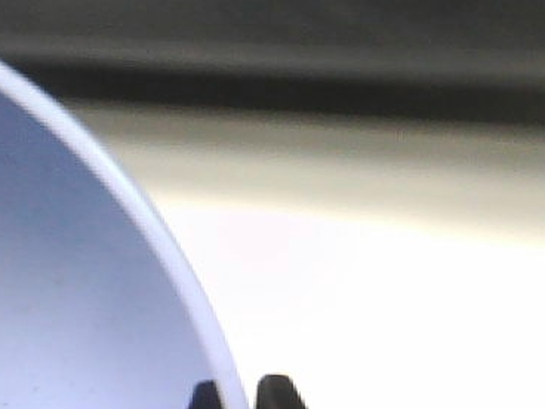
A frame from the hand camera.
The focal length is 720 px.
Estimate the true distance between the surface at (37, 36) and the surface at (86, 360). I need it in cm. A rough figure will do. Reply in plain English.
Going straight from the surface at (37, 36) to the surface at (86, 360) covers 20 cm.
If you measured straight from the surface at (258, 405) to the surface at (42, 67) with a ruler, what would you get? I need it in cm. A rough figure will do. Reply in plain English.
distance from the surface at (258, 405) to the surface at (42, 67) is roughly 23 cm
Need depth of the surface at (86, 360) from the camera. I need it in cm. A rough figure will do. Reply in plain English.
The scene depth at the surface at (86, 360) is 14 cm.
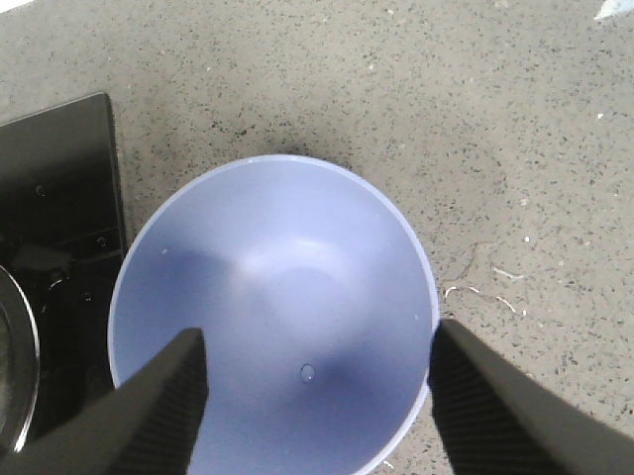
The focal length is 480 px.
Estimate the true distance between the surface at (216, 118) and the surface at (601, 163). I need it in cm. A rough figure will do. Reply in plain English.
Going straight from the surface at (216, 118) to the surface at (601, 163) covers 24 cm.
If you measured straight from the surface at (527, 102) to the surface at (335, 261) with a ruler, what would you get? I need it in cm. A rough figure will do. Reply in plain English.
distance from the surface at (527, 102) to the surface at (335, 261) is roughly 15 cm
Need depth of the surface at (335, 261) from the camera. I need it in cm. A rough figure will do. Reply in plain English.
The scene depth at the surface at (335, 261) is 28 cm.
